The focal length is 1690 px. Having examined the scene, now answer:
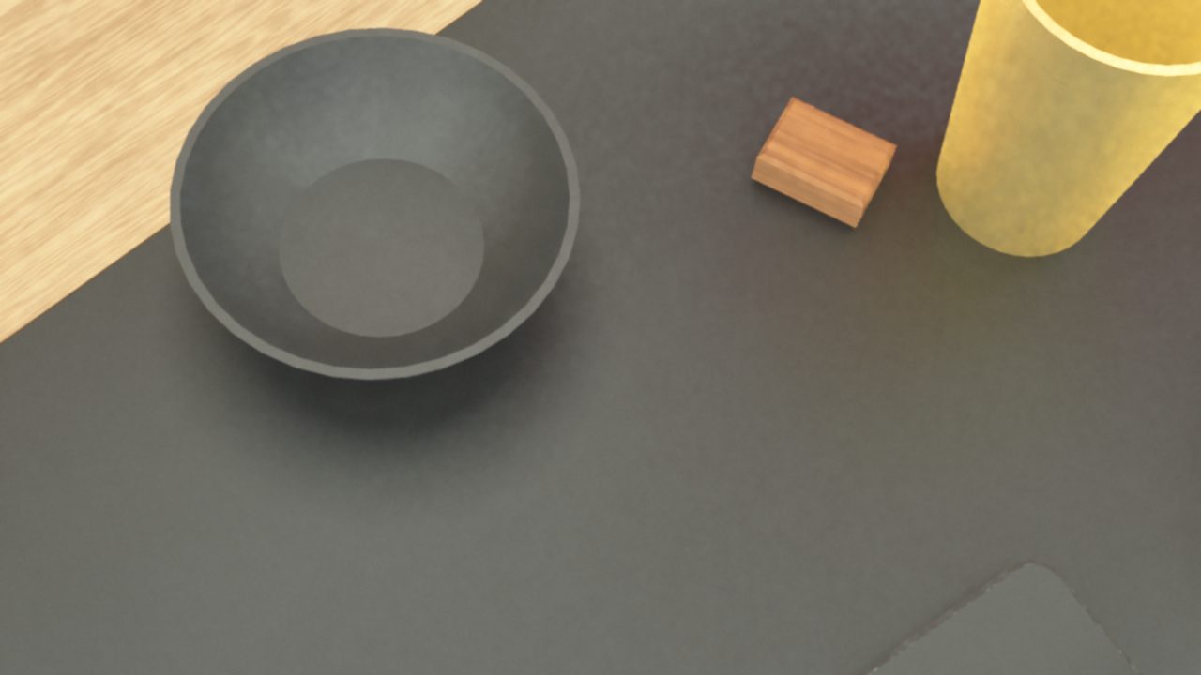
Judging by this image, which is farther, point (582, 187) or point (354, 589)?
point (582, 187)

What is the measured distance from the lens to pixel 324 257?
20.03 inches

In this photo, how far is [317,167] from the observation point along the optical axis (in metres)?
0.521

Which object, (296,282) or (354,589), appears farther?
(296,282)

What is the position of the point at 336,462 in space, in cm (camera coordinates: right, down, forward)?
(-7.6, 3.6, 48.4)

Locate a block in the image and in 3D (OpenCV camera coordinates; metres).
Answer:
[823, 161], at (0.069, -0.054, 0.522)

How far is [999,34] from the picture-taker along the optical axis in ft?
1.475

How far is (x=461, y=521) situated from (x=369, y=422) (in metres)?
0.041

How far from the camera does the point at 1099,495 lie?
495 mm

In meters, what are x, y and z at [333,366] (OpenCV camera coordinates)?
(-0.074, 0.008, 0.469)

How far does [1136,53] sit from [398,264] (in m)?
0.230

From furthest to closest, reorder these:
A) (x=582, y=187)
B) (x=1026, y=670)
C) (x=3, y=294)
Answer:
(x=3, y=294) > (x=582, y=187) > (x=1026, y=670)

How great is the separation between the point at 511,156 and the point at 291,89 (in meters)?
0.069

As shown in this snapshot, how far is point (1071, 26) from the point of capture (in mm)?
511

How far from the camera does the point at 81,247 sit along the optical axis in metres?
0.873

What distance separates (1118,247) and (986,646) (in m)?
0.145

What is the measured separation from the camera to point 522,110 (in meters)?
0.507

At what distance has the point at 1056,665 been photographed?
0.463 meters
